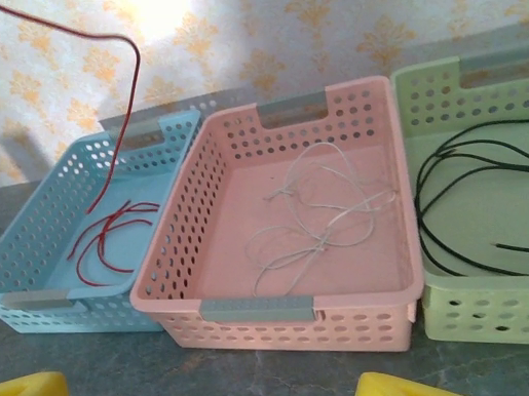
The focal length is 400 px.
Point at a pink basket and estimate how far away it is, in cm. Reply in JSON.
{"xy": [353, 303], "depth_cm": 24.4}
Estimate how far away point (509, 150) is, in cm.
39.5
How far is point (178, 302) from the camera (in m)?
0.296
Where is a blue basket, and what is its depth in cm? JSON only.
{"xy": [13, 294], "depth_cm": 37.1}
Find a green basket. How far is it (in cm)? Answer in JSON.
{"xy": [481, 306], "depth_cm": 24.9}
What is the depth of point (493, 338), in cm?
27.4
